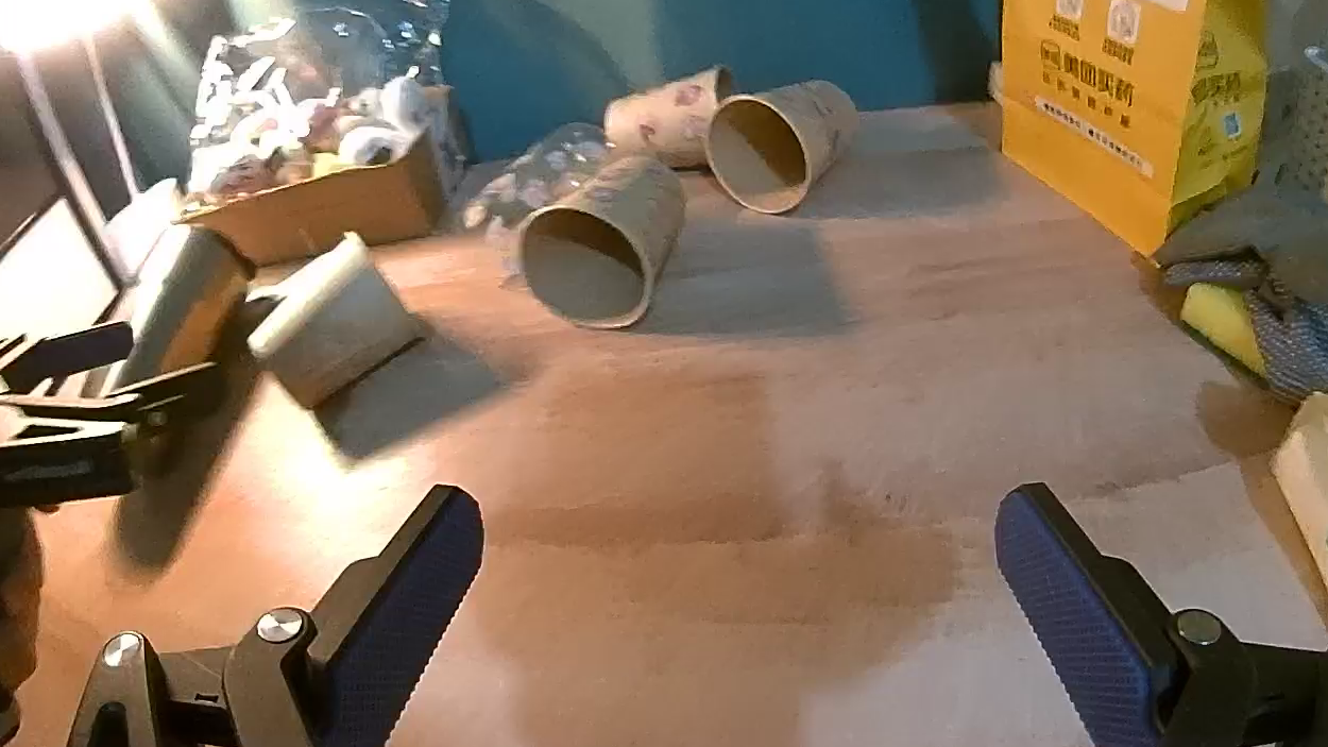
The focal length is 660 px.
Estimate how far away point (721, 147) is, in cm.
39.7
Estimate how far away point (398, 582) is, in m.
0.08
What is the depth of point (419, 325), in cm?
32.5
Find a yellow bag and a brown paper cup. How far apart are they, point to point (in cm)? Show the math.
Yellow bag: at (1134, 68), depth ≈ 26.3 cm
Brown paper cup: at (775, 145), depth ≈ 40.3 cm
Offset in the image plane ≈ 17.1 cm
Depth offset = 40.3 − 26.3 = 14.0 cm
Distance = √(offset in the image plane² + depth offset²) = √(17.1² + 14.0²) = 22.1 cm
